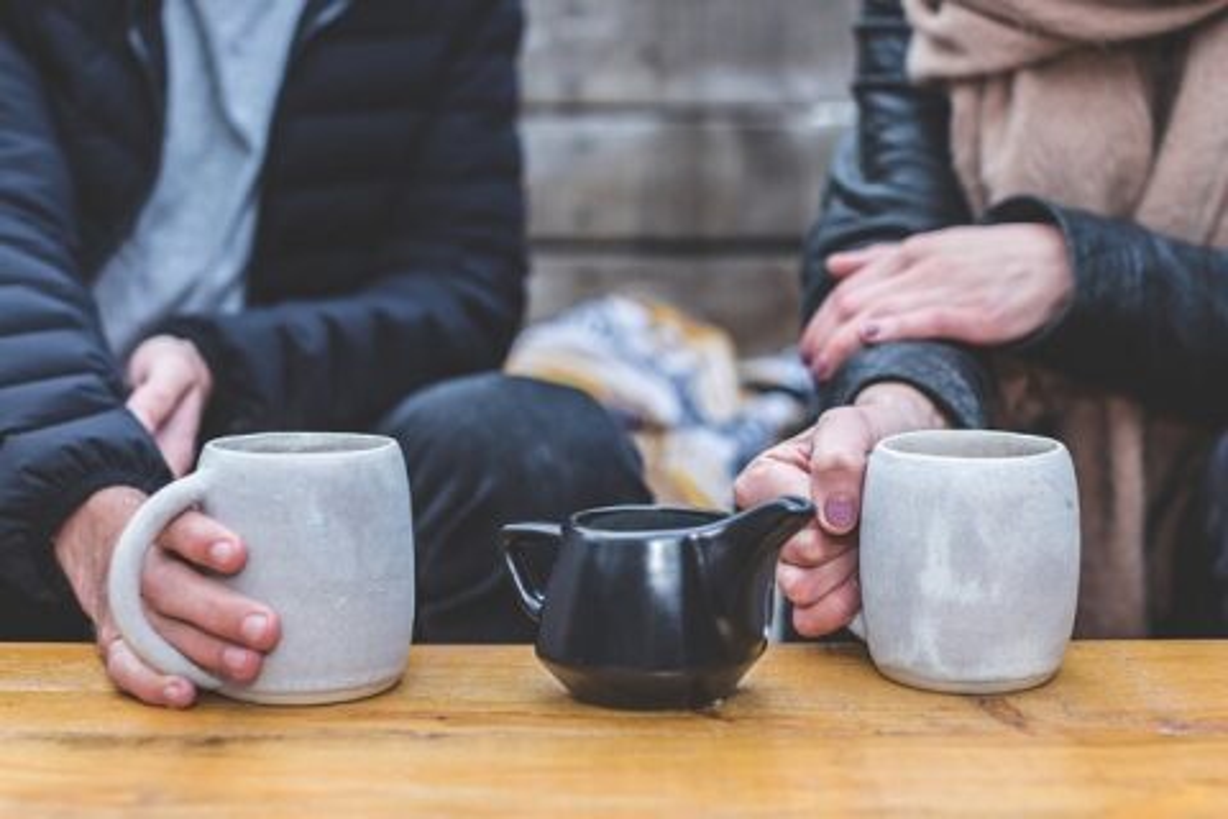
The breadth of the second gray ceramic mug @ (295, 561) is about 12 cm.
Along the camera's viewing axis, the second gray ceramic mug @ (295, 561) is 124 cm out.
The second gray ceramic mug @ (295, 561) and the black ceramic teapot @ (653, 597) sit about 16 cm from each other.
